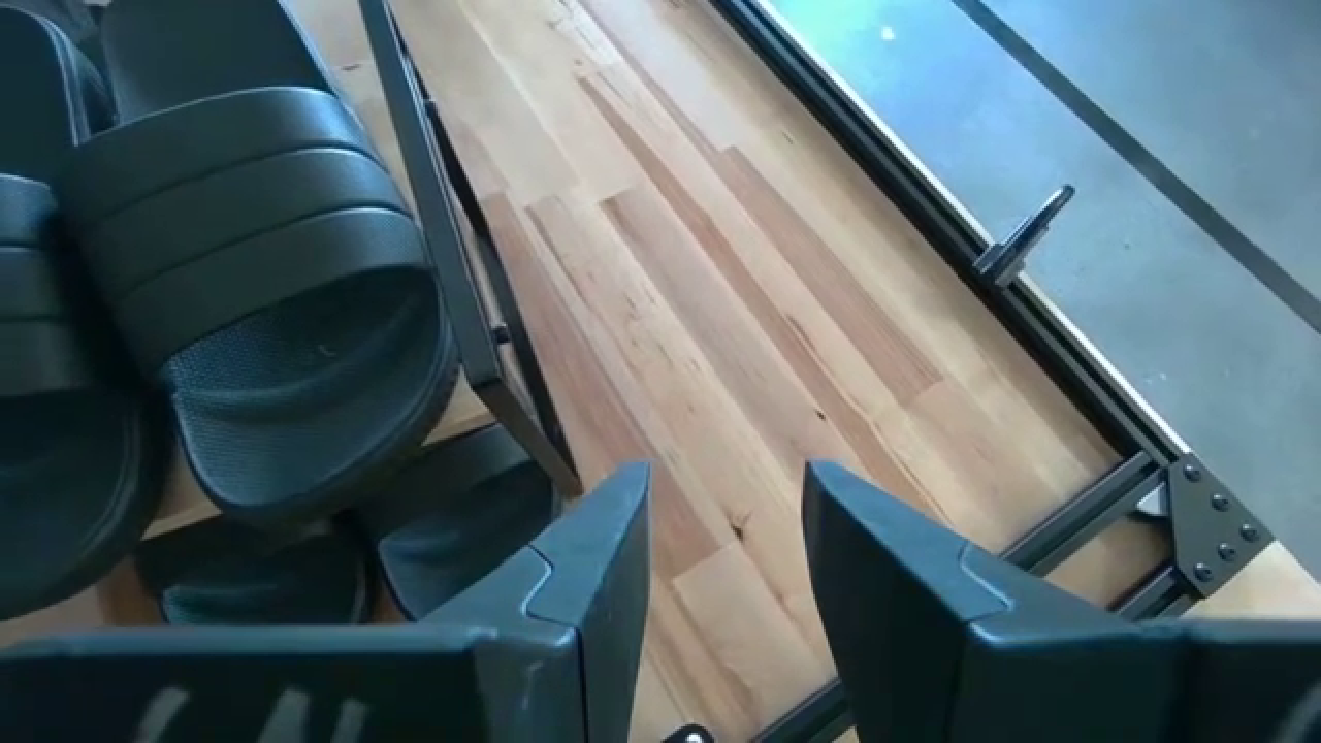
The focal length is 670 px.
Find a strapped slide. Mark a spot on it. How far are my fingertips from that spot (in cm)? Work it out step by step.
Where the fingertips would meet: pixel (736, 486), depth ≈ 10.9 cm
Strapped slide: pixel (250, 236), depth ≈ 20.6 cm
Ahead = object depth - fingertip depth = 20.6 - 10.9 = 9.7 cm
Right of the fingertips ≈ -14.2 cm
Down from the fingertips ≈ -6.1 cm
Straight-line distance = √(ahead² + right² + down²) = √(9.7² + (-14.2)² + (-6.1)²) = 18.2 cm
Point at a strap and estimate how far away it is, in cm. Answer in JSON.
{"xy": [44, 358], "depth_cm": 19.8}
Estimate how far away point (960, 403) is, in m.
0.43
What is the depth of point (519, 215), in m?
0.46
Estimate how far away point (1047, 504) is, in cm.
40.3
